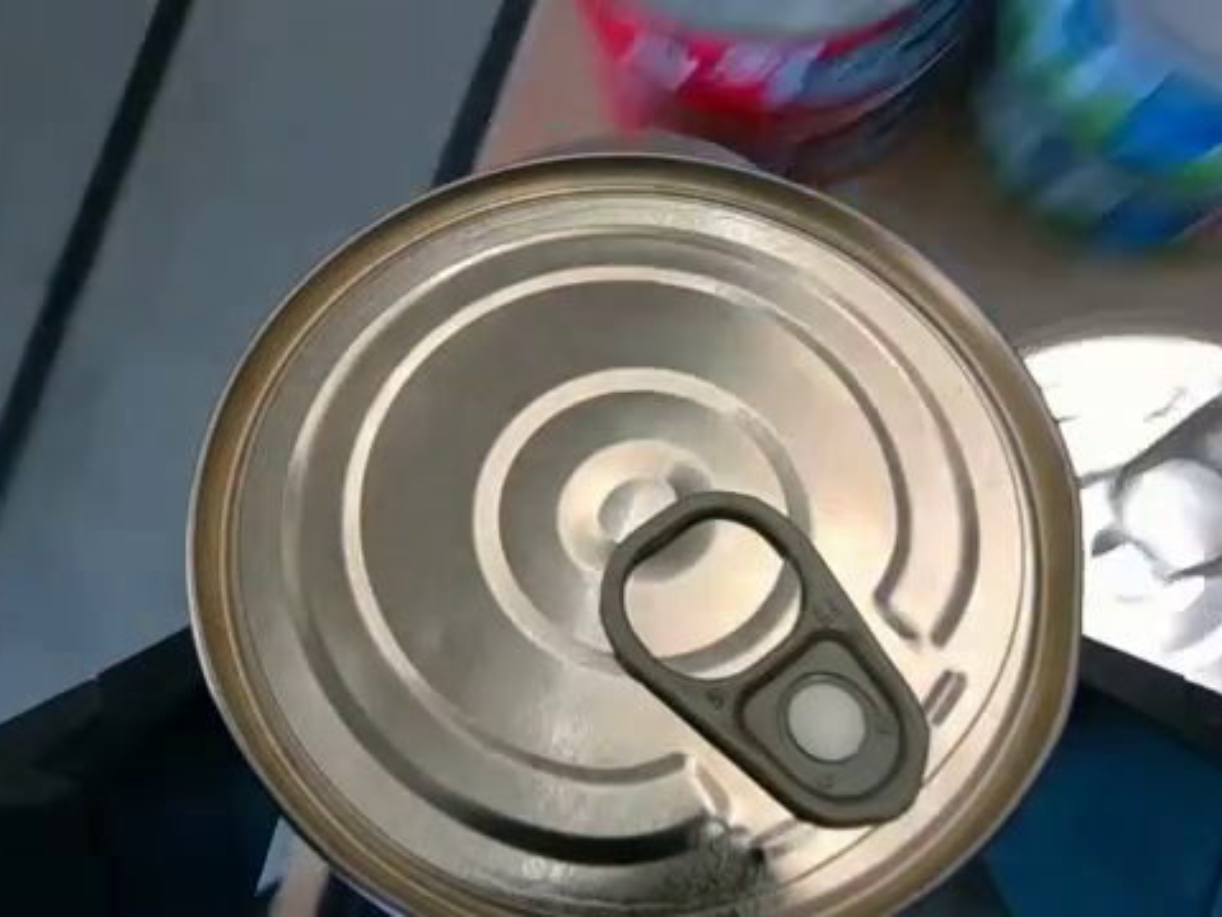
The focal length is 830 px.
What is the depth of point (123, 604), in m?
1.439
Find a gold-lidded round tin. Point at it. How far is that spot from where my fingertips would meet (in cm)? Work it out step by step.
Where the fingertips would meet: pixel (615, 610), depth ~ 11.0 cm
Gold-lidded round tin: pixel (625, 332), depth ~ 8.5 cm
Ahead = object depth - fingertip depth = 8.5 - 11.0 = -2.5 cm
Right of the fingertips ~ -0.1 cm
Down from the fingertips ~ -3.3 cm
Straight-line distance = sqrt(ahead**2 + right**2 + down**2) = sqrt((-2.5)**2 + (-0.1)**2 + (-3.3)**2) = 4.1 cm
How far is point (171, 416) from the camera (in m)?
1.458
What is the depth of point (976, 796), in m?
0.071
